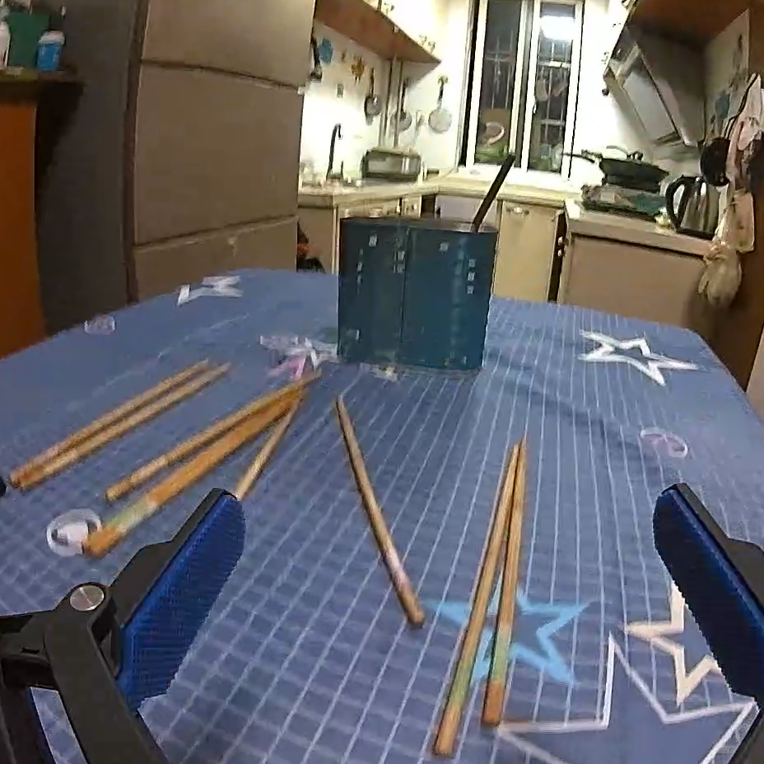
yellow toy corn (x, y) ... yellow toy corn not found
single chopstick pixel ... (376, 515)
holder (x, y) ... (416, 304)
